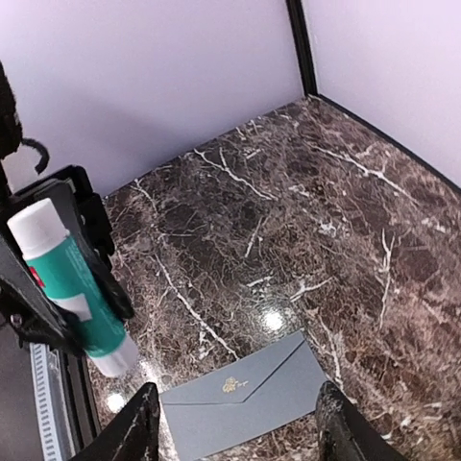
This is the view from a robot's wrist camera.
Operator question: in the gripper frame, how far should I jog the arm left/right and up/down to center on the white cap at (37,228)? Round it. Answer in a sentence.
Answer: To line the gripper up with the white cap at (37,228) in its own frame, it should move 0.07 m to the left and 0.05 m up.
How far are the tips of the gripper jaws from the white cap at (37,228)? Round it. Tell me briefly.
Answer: About 0.08 m from the white cap at (37,228).
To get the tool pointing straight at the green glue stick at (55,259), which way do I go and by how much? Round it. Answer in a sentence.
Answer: Go 0.06 m to the left and 0.04 m up.
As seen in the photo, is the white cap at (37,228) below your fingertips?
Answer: No.
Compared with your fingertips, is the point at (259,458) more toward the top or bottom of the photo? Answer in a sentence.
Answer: The point at (259,458) is nearer the bottom of the photo than the fingertips.
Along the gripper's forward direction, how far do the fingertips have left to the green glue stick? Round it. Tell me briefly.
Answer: 0.02 m in the pointing direction.
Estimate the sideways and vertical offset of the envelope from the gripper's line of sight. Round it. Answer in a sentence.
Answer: Shift it 0.01 m to the right and 0.28 m down.
